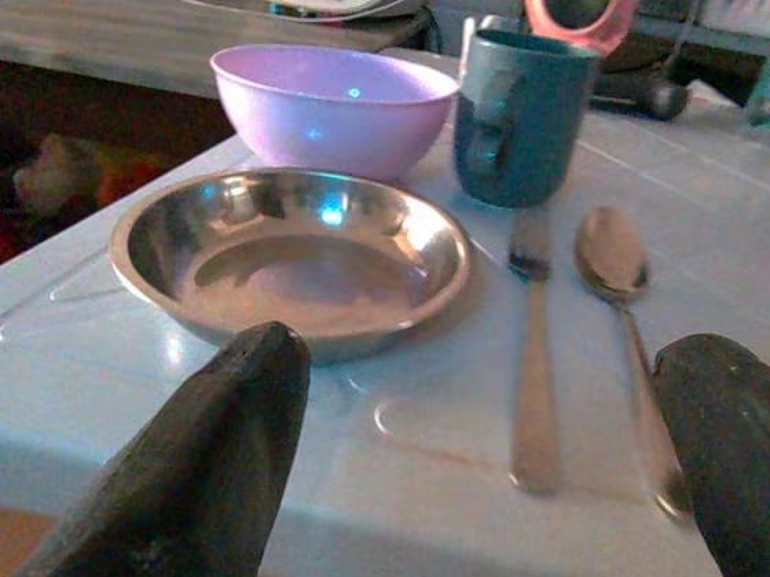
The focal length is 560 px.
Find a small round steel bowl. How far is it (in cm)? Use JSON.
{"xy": [349, 260], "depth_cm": 26.8}
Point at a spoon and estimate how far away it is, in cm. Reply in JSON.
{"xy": [609, 253], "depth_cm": 29.0}
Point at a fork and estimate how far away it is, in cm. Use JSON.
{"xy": [536, 447], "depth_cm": 18.8}
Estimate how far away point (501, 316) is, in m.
0.248
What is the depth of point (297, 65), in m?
0.362
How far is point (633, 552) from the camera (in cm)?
16.0
